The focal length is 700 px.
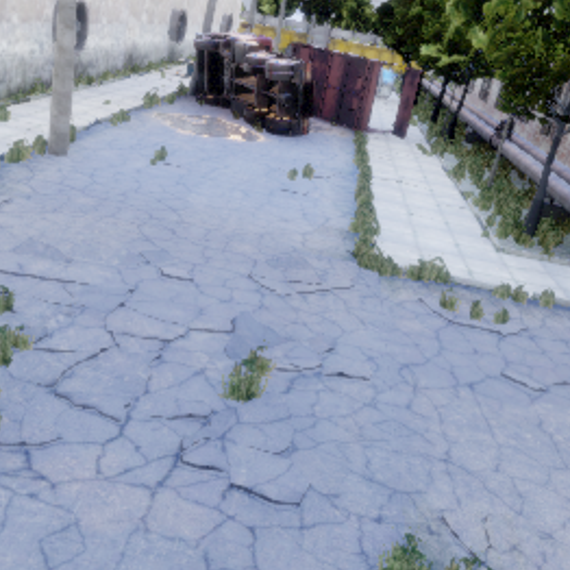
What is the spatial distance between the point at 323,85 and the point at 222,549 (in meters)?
29.3

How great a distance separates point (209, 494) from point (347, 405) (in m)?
2.59

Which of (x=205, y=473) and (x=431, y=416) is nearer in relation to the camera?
(x=205, y=473)

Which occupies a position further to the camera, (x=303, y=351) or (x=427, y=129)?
(x=427, y=129)

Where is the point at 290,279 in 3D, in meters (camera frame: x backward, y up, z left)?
(-12.50, 0.10, -0.09)

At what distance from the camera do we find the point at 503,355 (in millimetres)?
11097

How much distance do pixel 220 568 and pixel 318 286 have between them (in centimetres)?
700

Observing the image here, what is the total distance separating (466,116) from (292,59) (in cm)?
1287

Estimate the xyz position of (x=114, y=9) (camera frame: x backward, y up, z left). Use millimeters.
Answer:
(-32777, 13012, 8093)

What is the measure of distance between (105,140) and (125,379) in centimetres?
1380

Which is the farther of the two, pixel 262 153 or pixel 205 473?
pixel 262 153

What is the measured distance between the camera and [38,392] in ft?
25.4

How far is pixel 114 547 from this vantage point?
5.84 metres

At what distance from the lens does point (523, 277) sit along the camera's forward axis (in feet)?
50.1

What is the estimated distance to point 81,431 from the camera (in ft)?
23.7

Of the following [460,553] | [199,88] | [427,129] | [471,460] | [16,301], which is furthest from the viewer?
[427,129]

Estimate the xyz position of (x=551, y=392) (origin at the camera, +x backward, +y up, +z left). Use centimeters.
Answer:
(-1017, -156, -386)

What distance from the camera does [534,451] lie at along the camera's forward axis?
28.0 ft

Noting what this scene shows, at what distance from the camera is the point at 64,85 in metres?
17.2

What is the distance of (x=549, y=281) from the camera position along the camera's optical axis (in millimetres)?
15323

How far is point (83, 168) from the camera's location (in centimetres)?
1706

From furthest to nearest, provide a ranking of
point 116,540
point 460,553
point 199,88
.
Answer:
point 199,88
point 460,553
point 116,540

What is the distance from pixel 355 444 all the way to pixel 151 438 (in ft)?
7.58
